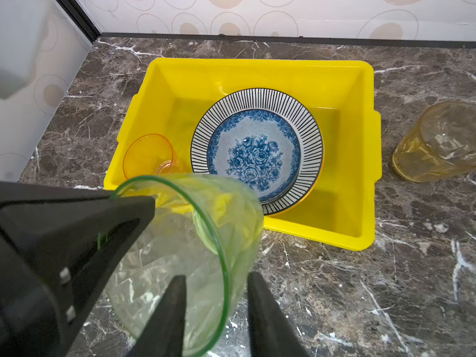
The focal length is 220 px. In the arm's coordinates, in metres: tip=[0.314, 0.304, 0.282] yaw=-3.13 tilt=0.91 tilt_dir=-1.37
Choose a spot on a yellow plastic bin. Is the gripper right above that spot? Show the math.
Yellow plastic bin: pixel (183, 85)
Where the gripper would land: (256, 270)
Offset right in the image ≈ -0.116 m
Offset up in the image ≈ 0.319 m
Image right, in the arm's axes = (cos(yaw), sin(yaw)) = (cos(-3.13), sin(-3.13)) = (-1.000, -0.012)
Image up, in the arm's axes = (-sin(yaw), cos(yaw)) = (0.012, -1.000)
Move = offset right × image right + offset up × image up = -0.116 × (-1.000, -0.012) + 0.319 × (0.012, -1.000) = (0.120, -0.318) m
Target = tip + move = (0.314, 0.304) + (0.120, -0.318) = (0.434, -0.014) m
Length of the move = √(0.120² + (-0.318)²) = 0.340 m
Lined up (within 0.02 m)? 0.340 ≥ 0.02, so no
